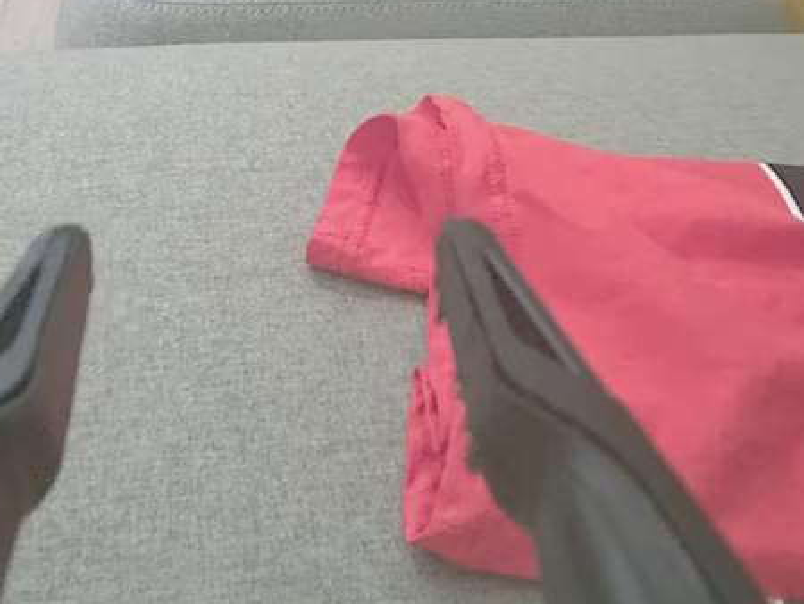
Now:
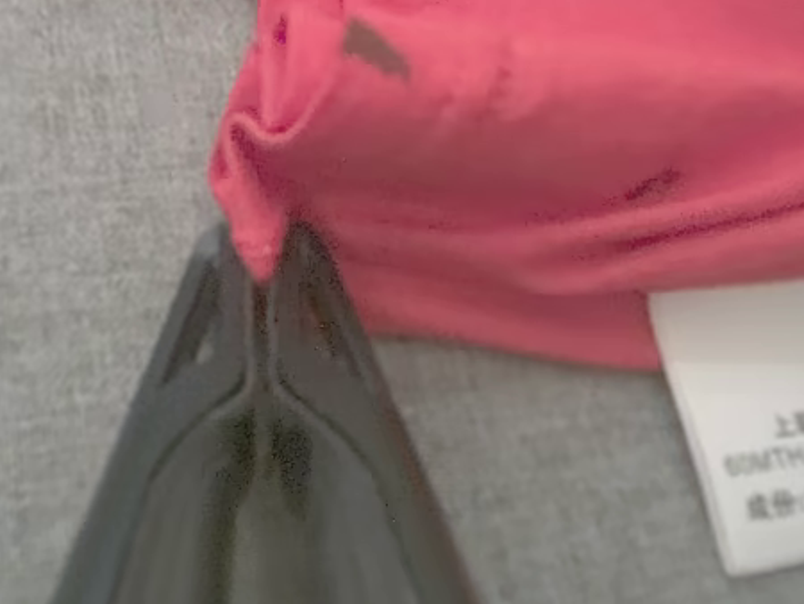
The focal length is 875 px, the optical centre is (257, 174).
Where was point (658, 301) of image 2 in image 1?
hidden
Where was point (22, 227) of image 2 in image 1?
[334, 405]
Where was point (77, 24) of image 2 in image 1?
[348, 318]
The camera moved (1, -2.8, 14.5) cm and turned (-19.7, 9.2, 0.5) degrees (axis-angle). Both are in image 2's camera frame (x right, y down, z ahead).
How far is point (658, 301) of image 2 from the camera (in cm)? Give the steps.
In image 1: hidden, so can't triangulate
Depth by eye ≈ 10.4 cm
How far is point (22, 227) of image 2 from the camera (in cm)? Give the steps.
In image 1: (334, 405)
Lens distortion: small
With the camera's turn undone = (334, 405) rotated by (19.7, -9.2, -0.5) degrees = (192, 98)
Shift in x = 192 - 22 = 170 px
Pixels from centre = 192 - 257 = -65 px
Depth = (focal length × move right - pixels from centre × move ahead) / shift = (875 × 1 - (-65) × 14.5) / 170 = (875 - (-942.5)) / 170 = 1817.5 / 170 = 10.7 cm
